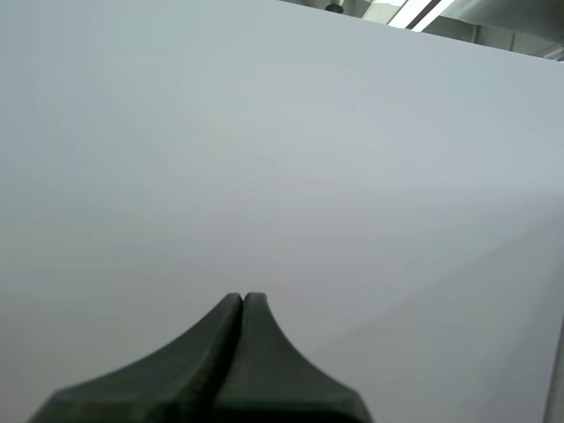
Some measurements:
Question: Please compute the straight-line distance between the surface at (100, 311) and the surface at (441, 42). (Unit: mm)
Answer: 497

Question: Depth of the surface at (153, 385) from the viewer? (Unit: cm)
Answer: 5.6

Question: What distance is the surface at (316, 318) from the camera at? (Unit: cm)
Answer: 40.1

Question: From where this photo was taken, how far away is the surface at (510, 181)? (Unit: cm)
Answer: 41.0

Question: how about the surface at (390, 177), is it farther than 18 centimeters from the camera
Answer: yes

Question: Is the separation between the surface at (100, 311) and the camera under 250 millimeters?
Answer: no

